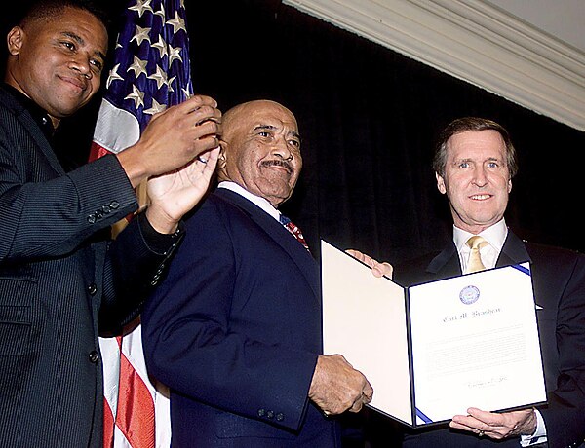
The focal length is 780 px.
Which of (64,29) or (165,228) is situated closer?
(165,228)

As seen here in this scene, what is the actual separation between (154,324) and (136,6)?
186 centimetres

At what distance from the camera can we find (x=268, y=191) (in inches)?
101

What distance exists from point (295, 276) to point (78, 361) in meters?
0.70

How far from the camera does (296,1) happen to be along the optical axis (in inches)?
169

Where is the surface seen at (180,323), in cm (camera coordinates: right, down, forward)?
(-28, 25, 196)

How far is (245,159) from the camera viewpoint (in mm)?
2627

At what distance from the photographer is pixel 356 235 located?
4.09 meters

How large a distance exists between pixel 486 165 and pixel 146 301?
4.14 feet

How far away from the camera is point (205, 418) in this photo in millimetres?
1975

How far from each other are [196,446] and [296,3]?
297 cm

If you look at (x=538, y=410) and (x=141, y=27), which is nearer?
(x=538, y=410)

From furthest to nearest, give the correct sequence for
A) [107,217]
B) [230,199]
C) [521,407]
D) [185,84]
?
1. [185,84]
2. [230,199]
3. [521,407]
4. [107,217]

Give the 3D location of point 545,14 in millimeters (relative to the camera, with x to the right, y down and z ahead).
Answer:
(1608, -1336, 4953)

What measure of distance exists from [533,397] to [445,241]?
249 centimetres

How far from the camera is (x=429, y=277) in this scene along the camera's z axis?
2590 millimetres

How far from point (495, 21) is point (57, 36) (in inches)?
136

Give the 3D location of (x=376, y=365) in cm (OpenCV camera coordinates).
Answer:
(23, 39, 216)

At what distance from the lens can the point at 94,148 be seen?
296 centimetres

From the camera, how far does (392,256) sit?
421cm

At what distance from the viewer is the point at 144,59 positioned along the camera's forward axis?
3242 millimetres

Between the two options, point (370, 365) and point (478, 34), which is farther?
point (478, 34)

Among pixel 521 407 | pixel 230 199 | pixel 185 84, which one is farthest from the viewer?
pixel 185 84
